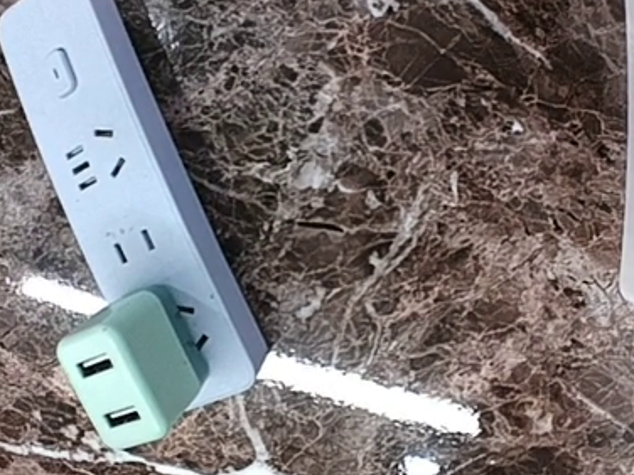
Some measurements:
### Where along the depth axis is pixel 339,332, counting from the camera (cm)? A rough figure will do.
Approx. 22 centimeters.

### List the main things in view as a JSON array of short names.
["power strip", "green USB adapter", "brown marble surface"]

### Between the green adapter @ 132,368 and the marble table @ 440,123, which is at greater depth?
The marble table.

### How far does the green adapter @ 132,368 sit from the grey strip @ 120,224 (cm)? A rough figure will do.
Approx. 6 centimeters.

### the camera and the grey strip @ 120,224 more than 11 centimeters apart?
Yep.

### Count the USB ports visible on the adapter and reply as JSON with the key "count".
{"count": 2}

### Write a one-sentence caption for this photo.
A green USB adapter is plugged into a white power strip on a brown marble surface.

